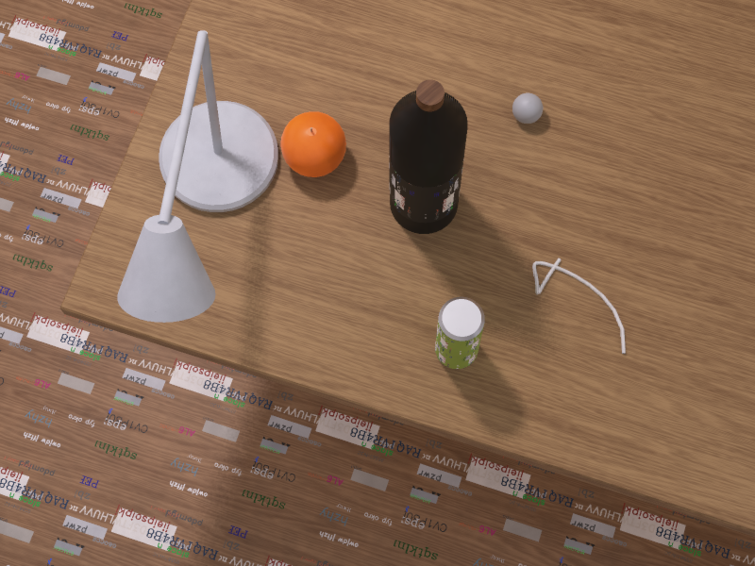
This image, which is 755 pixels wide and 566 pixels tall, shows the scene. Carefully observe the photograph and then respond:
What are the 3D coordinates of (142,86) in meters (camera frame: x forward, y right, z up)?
(2.484, -0.444, 0.371)

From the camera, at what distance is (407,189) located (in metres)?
1.556

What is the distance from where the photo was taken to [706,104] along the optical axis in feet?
5.690

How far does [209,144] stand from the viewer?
5.591 ft

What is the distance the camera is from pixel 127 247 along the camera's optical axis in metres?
1.680

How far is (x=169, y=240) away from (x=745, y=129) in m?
0.792

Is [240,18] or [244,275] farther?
[240,18]

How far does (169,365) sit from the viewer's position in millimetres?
2311

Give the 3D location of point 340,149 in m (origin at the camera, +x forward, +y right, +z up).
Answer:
(1.659, -0.047, 0.168)

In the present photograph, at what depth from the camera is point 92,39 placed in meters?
2.517

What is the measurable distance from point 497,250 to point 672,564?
0.803 meters

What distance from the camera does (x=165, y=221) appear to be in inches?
54.73

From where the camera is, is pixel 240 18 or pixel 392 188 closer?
pixel 392 188

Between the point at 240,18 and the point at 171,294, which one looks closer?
the point at 171,294

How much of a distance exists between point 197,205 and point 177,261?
0.991 ft

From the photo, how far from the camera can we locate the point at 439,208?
1.604 metres

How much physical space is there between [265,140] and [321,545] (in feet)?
2.640
